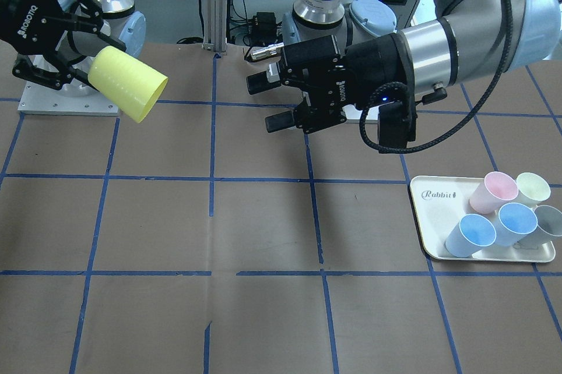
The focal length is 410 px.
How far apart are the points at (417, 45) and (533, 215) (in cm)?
63.4
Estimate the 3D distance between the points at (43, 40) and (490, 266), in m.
0.942
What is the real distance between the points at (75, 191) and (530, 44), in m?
0.867
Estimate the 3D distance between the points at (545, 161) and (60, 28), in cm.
114.0
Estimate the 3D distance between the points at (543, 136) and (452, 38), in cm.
88.9
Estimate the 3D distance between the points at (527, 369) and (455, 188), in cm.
41.7
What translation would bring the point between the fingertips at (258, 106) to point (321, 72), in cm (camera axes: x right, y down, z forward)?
6.8, -2.4, -5.4
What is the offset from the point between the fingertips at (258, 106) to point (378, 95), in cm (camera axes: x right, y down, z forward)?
13.4, 0.0, -5.0
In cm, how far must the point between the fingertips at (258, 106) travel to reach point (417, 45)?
18.8
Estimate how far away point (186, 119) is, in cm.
105.1
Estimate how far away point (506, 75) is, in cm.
120.6
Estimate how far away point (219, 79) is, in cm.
113.8
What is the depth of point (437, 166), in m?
1.019
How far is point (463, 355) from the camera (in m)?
0.793
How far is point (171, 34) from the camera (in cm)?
226.1
